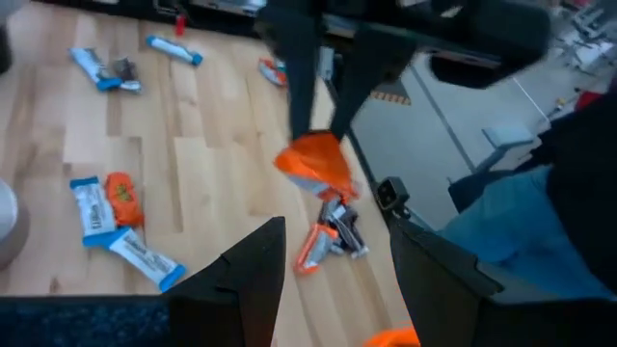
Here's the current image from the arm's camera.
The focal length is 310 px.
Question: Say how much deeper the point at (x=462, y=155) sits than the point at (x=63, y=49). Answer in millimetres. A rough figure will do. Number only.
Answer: 1821

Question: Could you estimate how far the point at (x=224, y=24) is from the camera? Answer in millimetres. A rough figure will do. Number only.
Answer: 637

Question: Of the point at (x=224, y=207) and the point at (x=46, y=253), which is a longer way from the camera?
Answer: point at (x=224, y=207)

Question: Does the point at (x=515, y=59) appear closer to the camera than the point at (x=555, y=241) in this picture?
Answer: Yes.

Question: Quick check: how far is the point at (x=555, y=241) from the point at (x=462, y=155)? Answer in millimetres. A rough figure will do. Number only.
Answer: 1771

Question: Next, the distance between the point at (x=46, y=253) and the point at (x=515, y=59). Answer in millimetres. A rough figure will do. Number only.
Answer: 440

